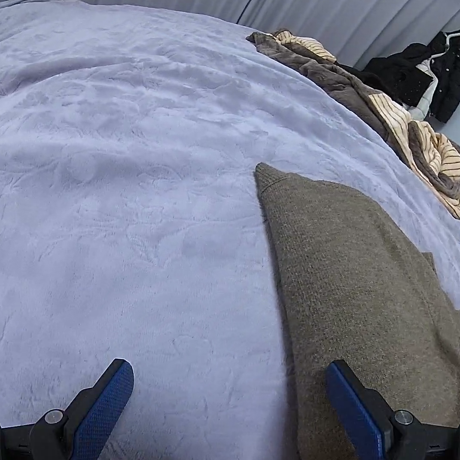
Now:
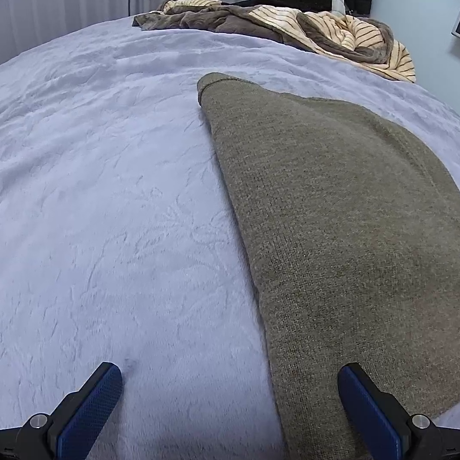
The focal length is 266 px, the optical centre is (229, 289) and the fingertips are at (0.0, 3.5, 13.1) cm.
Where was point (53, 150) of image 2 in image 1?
[172, 165]
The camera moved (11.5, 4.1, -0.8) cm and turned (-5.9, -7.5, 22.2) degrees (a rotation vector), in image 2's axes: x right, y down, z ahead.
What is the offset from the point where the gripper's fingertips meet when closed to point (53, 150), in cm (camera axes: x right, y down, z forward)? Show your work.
In image 1: (172, 165)
Lens distortion: too large to triangulate
Depth: about 18.7 cm
Right of the camera: about -16.8 cm
Down from the camera: about -13.3 cm
From the fingertips = (right, down, depth) - fingertips = (-16.8, -13.3, 18.7) - (0.0, 3.5, 13.1) = (-16.8, -16.8, 5.6) cm
Would the fingertips close on that exact spot? no
